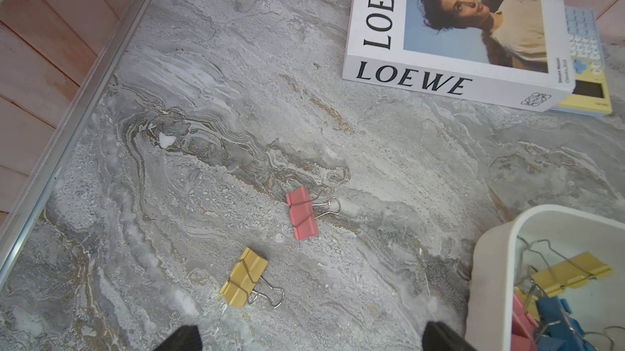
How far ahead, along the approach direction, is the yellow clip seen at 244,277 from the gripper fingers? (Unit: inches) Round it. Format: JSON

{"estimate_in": 4}

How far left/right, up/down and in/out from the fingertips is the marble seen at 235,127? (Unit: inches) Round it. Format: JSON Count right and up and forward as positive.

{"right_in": -4, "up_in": 1, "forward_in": 9}

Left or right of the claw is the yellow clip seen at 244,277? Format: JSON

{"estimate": "left"}

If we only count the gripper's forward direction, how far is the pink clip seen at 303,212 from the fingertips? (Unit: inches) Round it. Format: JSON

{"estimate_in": 6}

